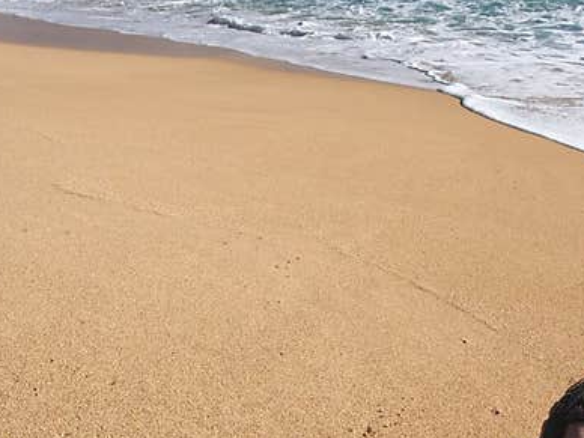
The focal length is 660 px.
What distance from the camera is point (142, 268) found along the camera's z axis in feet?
7.93

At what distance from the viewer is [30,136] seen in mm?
3804

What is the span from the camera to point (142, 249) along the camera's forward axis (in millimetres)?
2560

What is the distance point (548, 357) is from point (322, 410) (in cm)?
73

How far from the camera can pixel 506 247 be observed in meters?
2.58

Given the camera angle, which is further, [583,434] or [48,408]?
[48,408]

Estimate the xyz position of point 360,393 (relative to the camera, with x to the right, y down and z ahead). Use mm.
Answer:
(194, 490, 1812)

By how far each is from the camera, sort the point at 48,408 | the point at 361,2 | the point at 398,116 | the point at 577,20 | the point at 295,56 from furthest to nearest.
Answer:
1. the point at 361,2
2. the point at 577,20
3. the point at 295,56
4. the point at 398,116
5. the point at 48,408

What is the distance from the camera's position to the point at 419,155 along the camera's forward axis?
12.0 feet

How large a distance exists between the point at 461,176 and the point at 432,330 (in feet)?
4.70

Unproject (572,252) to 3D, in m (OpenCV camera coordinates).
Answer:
(1.14, 0.13, 2.55)

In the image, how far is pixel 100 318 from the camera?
2131 millimetres

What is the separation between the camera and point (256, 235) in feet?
8.84

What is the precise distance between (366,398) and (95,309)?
0.93m

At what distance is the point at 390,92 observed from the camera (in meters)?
5.31

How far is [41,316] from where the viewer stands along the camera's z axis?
213cm

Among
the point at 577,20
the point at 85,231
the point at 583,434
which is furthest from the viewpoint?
the point at 577,20

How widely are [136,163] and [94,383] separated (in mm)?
1764

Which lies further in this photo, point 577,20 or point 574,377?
point 577,20

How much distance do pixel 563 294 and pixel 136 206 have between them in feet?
5.84

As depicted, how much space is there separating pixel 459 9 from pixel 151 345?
926 centimetres

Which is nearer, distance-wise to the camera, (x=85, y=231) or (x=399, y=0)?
(x=85, y=231)

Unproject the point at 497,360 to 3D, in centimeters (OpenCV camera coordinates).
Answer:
(63, 43, 193)
